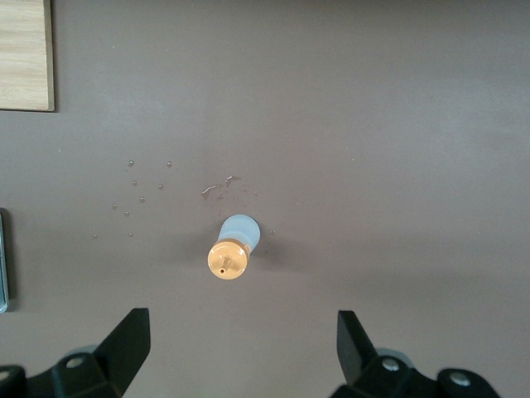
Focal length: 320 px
[request] Measure the sideways offset of the sauce bottle seen at column 234, row 249 from the jaws.
A. right: 29mm B. left: 29mm
[reply] B
[request] how far is the sauce bottle seen at column 234, row 249 in front of gripper along the direction its pointing
A. 257mm B. 139mm C. 475mm D. 878mm
[reply] A
